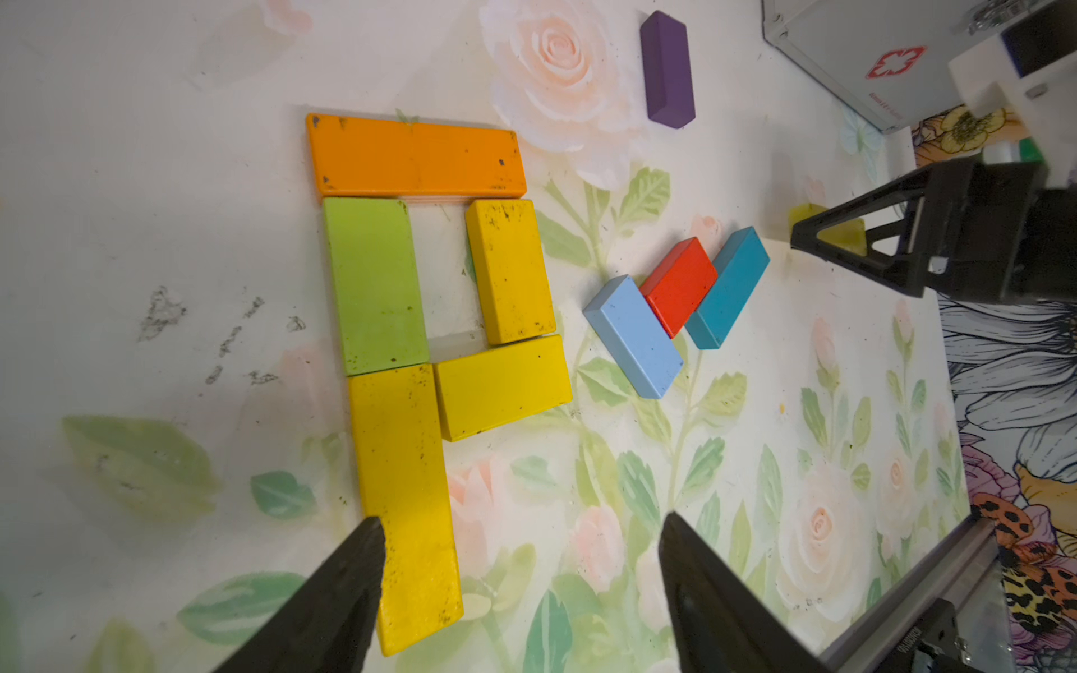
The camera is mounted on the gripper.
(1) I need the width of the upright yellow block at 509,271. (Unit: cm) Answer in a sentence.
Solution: The real width of the upright yellow block at 509,271 is roughly 3.2 cm.
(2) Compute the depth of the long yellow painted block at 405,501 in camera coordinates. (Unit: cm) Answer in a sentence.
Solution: The camera is separated from the long yellow painted block at 405,501 by 13.5 cm.
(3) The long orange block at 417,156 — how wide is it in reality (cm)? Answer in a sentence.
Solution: Side to side, the width of the long orange block at 417,156 is about 2.9 cm.
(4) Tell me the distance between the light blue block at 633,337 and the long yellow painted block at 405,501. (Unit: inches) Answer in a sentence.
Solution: The straight-line distance between the light blue block at 633,337 and the long yellow painted block at 405,501 is 5.1 in.
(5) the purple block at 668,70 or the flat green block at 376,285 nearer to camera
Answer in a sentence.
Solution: Looking at the purple block at 668,70 and the flat green block at 376,285, what sits nearer the lens is the flat green block.
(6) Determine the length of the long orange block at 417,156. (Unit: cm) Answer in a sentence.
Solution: The longest measurement of the long orange block at 417,156 is around 8.5 cm.
